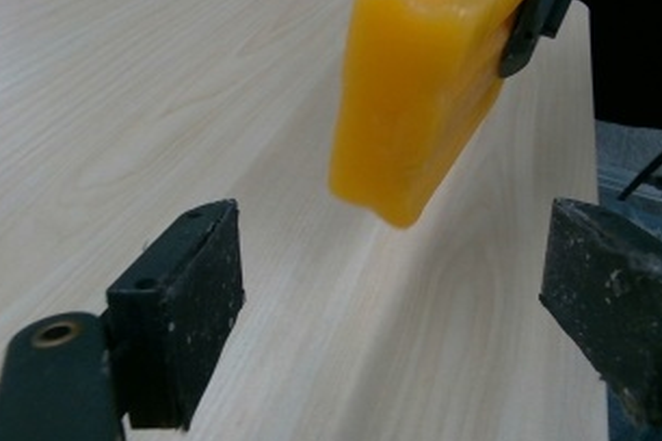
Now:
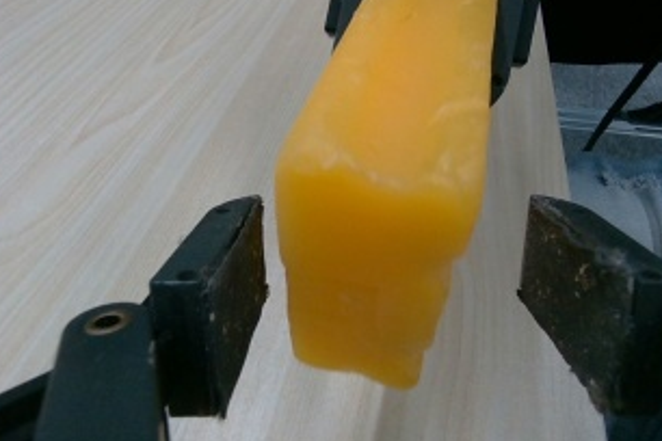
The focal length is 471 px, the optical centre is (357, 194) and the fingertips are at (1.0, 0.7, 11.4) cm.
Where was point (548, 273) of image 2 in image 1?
[574, 278]
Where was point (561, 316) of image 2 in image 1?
[589, 323]
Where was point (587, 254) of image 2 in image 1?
[619, 259]
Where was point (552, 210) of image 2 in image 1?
[578, 213]
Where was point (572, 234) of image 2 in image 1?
[601, 238]
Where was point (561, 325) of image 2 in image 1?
[589, 332]
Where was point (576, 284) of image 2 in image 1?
[607, 290]
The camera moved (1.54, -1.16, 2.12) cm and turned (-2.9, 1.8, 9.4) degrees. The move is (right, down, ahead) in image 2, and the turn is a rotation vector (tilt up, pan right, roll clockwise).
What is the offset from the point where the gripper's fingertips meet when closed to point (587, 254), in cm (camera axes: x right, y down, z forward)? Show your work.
Match in image 1: (619, 259)
Lens distortion: small
Corrected for the turn = (619, 259) rotated by (2.9, -1.8, -9.4) degrees = (604, 193)
Shift in y = 193 - 254 = -61 px
Pixels from centre = 193 - 194 = -1 px
Depth = (focal length * move down - pixels from centre * move ahead) / shift = (471 * (-1.16) - (-1) * 2.12) / (-61) = (-546.36 - (-2.12)) / (-61) = -544.24 / (-61) = 8.9 cm
Right of the camera = (x - centre x) * depth / focal length = (587 - 357) * 8.9 / 471 = 4.3 cm
Down from the camera = (y - centre y) * depth / focal length = (254 - 194) * 8.9 / 471 = 1.1 cm
Offset = (right, down, depth) - fingertips = (4.3, 1.1, 8.9) - (1.0, 0.7, 11.4) = (3.3, 0.4, -2.5) cm
Is that point where the fingertips would close? maybe
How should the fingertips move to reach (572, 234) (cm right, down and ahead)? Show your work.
Match in image 1: (601, 238)
Lens distortion: small
Corrected for the turn = (601, 238) rotated by (2.9, -1.8, -9.4) degrees = (584, 175)
Shift in y = 175 - 234 = -59 px
Pixels from centre = 175 - 194 = -19 px
Depth = (focal length * move down - pixels from centre * move ahead) / shift = (471 * (-1.16) - (-19) * 2.12) / (-59) = (-546.36 - (-40.28)) / (-59) = -506.08 / (-59) = 8.6 cm
Right of the camera = (x - centre x) * depth / focal length = (572 - 357) * 8.6 / 471 = 3.9 cm
Down from the camera = (y - centre y) * depth / focal length = (234 - 194) * 8.6 / 471 = 0.7 cm
Offset = (right, down, depth) - fingertips = (3.9, 0.7, 8.6) - (1.0, 0.7, 11.4) = (2.9, 0.0, -2.8) cm
Is that point where the fingertips would close? maybe
